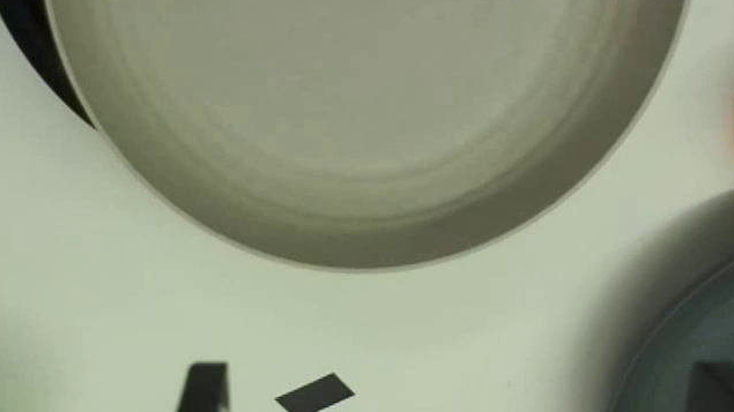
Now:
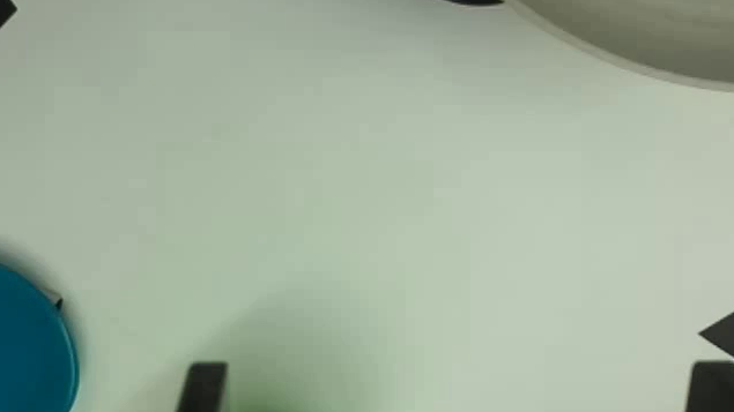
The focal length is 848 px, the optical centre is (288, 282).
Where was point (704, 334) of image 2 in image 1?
[278, 399]
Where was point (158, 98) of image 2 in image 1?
out of view
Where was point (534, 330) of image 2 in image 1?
[162, 377]
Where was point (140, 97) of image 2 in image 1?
out of view
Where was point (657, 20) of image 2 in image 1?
[237, 191]
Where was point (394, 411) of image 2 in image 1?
out of view
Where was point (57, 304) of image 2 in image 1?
out of view
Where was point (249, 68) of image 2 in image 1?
out of view
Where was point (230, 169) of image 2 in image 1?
out of view
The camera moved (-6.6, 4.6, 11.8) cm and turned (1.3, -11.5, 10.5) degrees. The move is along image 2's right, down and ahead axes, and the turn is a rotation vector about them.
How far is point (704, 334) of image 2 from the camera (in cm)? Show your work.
Same point in image 1: (278, 399)
Lens distortion: small
Corrected for the turn = (278, 399) rotated by (-1.3, 11.5, -10.5) degrees = (474, 405)
Parallax in x = 474 - 704 = -230 px
Pixels from centre = 474 - 288 = 186 px
Depth = (focal length * move right - pixels from centre * move ahead) / parallax = (848 * (-6.6) - 186 * 11.8) / (-230) = (-5596.8 - 2194.8) / (-230) = -7791.6 / (-230) = 33.9 cm
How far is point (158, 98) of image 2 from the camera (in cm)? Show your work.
Same point in image 1: out of view, so can't triangulate
Depth ≈ 33.5 cm
